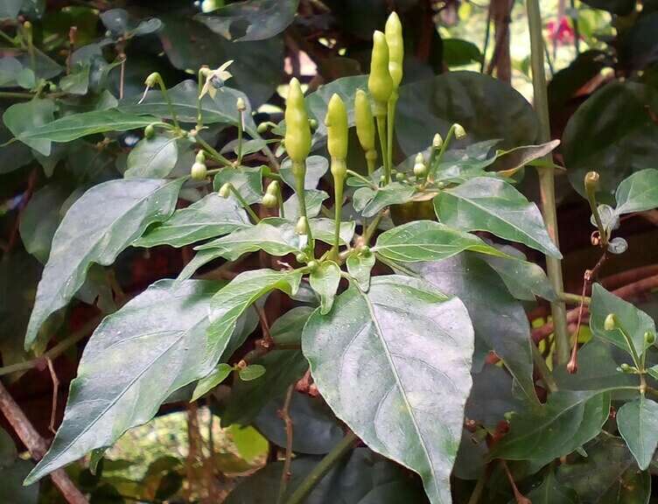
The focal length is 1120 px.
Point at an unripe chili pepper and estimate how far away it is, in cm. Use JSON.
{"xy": [337, 157], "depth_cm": 34.4}
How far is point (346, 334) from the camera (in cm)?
32.9
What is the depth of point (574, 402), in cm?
39.2
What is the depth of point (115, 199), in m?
0.394
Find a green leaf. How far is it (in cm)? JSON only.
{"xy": [135, 367], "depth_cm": 34.1}
